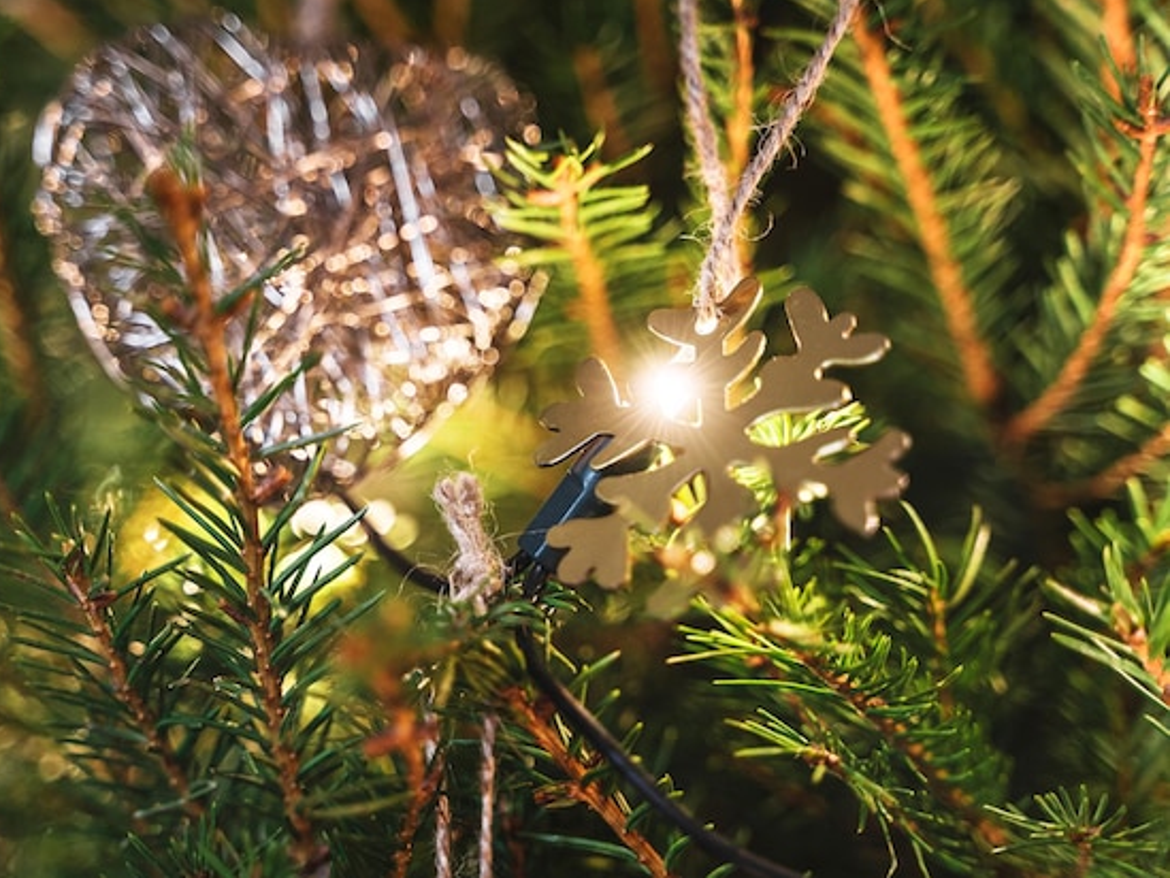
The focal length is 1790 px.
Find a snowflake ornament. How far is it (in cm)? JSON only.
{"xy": [717, 433], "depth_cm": 27.6}
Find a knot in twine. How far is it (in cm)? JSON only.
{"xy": [469, 542], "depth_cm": 27.3}
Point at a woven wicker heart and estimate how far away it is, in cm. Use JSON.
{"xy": [288, 192], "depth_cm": 36.8}
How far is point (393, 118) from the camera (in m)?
0.381
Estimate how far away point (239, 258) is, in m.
0.360
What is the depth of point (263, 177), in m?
0.369
